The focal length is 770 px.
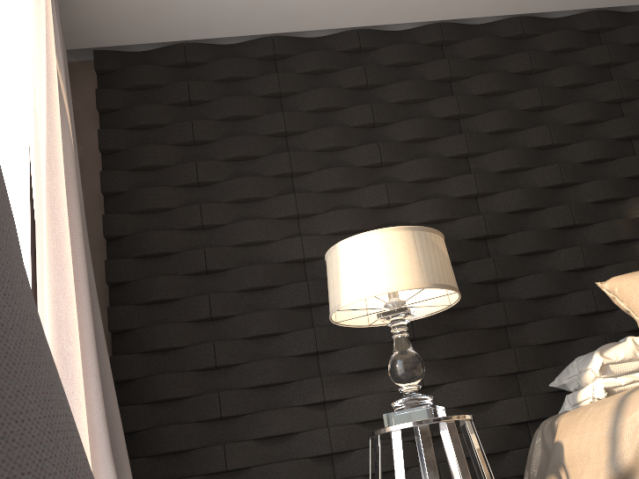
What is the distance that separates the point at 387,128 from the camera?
3497 millimetres

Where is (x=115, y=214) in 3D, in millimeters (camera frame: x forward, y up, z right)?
(3288, 102, -839)

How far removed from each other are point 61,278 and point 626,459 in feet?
5.59

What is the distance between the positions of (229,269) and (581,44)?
200cm

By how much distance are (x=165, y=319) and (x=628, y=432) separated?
1850 millimetres

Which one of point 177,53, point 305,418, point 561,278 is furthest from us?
point 177,53

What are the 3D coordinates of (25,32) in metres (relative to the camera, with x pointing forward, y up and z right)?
(2.26, 0.58, -0.82)

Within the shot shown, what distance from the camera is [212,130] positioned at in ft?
11.3

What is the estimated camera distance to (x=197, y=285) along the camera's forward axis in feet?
10.6

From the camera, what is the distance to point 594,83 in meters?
3.60

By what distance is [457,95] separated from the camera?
11.6 feet

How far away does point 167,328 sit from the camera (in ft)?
10.2

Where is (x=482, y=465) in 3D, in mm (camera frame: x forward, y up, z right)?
(2387, -708, 510)

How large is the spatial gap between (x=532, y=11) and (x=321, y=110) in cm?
116

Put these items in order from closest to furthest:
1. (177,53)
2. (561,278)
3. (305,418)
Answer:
(305,418)
(561,278)
(177,53)

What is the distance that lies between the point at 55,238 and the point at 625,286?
1.96 meters

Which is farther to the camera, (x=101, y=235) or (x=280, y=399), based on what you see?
(x=101, y=235)

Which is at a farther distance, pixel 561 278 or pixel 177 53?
pixel 177 53

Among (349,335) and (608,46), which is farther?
(608,46)

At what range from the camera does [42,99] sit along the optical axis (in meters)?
2.44

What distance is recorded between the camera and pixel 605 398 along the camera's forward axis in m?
2.47

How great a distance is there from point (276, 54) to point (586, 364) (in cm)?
193

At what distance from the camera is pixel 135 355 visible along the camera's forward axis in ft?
10.2
